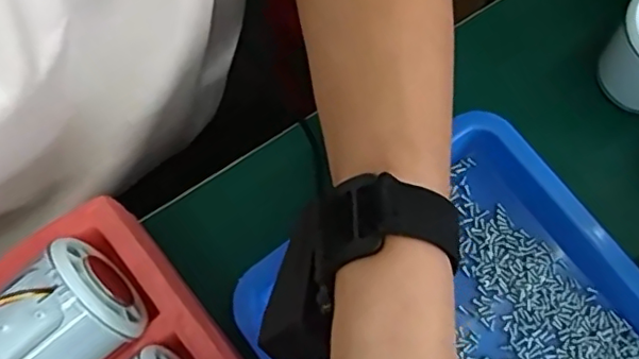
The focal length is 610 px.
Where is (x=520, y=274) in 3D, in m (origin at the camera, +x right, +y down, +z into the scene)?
(0.108, 0.051, 0.318)

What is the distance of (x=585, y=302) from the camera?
31.0 centimetres

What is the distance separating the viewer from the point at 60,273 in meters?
0.272

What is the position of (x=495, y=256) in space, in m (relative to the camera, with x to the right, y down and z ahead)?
(0.096, 0.042, 0.322)

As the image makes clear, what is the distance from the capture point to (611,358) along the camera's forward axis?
0.976 feet

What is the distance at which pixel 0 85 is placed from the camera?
210mm

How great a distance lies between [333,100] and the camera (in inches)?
10.98

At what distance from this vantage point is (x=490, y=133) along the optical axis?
0.321 metres

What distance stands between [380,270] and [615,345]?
16.5 centimetres

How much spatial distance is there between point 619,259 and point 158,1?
24.6cm

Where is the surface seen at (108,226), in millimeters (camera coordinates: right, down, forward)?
(-99, 23, 308)

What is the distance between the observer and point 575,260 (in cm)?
31.2

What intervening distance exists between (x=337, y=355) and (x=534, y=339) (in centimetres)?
14.6

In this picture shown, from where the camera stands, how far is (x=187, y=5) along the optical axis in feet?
0.909

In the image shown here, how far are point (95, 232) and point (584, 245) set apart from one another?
24.4 cm

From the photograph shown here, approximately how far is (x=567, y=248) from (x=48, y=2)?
0.853 feet

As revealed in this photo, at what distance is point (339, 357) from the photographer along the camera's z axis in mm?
208
